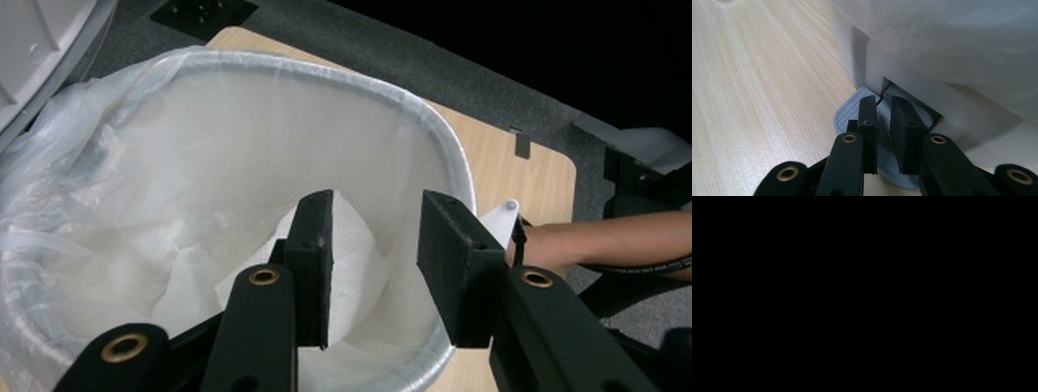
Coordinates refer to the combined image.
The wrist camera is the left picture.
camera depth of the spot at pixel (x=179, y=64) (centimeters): 21
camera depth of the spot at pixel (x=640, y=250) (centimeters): 35
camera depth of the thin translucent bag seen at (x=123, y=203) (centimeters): 19
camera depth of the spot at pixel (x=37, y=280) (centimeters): 14
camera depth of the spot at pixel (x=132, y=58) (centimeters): 144
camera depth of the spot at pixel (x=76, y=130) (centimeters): 16
